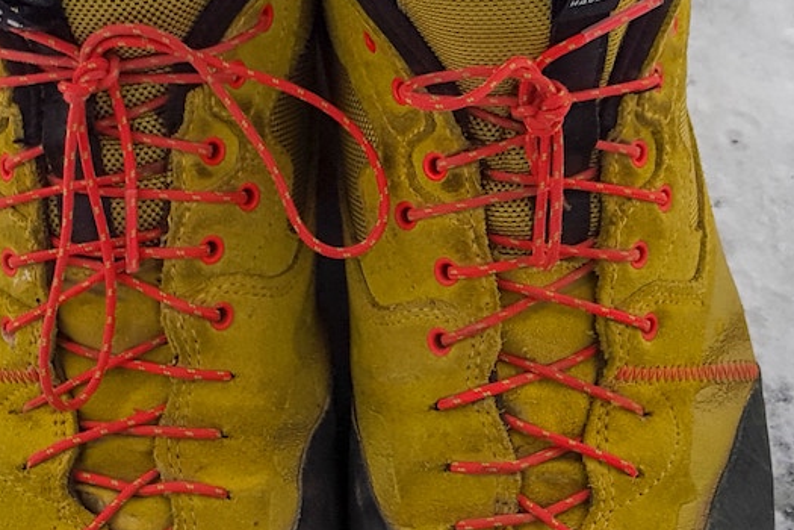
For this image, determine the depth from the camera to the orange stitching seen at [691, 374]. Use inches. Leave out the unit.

19.6

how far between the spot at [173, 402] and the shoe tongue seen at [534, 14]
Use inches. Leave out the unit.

5.5

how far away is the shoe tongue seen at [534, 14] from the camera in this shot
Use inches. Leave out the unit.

18.6

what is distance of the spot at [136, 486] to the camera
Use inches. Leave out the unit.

19.0

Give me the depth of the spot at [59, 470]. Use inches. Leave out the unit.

19.1

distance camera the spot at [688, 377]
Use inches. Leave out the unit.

19.6

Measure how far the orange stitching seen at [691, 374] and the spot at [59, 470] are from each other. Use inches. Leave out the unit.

6.7

